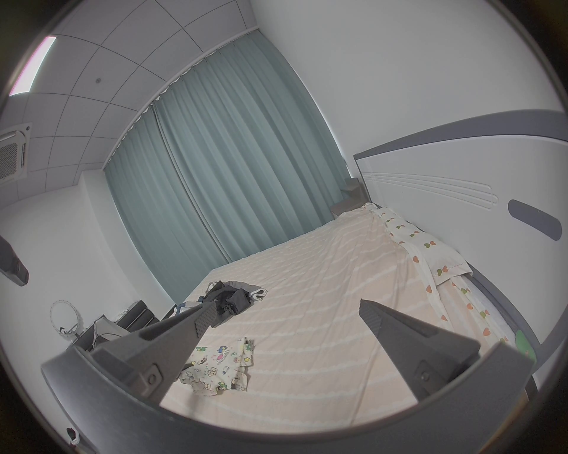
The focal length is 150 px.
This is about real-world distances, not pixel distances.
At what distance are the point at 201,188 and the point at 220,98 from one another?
1.080 m

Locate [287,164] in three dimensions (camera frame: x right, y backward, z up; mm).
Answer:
(41, -1535, 658)

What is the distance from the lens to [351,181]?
141.1 centimetres

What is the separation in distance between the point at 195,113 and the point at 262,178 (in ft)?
3.883

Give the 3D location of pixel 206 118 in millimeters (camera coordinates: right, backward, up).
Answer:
(-893, -1421, 1259)

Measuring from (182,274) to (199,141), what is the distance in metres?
1.906

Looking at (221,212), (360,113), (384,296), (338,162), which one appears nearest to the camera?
(384,296)

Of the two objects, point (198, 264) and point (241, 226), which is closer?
point (241, 226)

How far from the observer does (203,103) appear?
1371 millimetres

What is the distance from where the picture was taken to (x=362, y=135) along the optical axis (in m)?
0.811

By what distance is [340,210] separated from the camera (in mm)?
1466

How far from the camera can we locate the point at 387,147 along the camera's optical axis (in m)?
0.591

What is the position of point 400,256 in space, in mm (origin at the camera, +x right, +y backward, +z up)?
(393, -434, -99)

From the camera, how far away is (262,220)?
1.738m

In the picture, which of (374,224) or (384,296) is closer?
(384,296)

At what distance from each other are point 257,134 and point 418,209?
5.089 feet

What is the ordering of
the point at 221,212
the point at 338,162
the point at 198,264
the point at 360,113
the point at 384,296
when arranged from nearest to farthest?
the point at 384,296 < the point at 360,113 < the point at 338,162 < the point at 221,212 < the point at 198,264

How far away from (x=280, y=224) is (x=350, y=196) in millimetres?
830

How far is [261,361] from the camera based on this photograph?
0.439m

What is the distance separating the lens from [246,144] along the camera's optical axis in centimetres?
148.8

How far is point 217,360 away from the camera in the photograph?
470 mm

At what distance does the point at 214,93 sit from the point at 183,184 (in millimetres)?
1157

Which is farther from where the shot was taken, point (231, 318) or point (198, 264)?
point (198, 264)
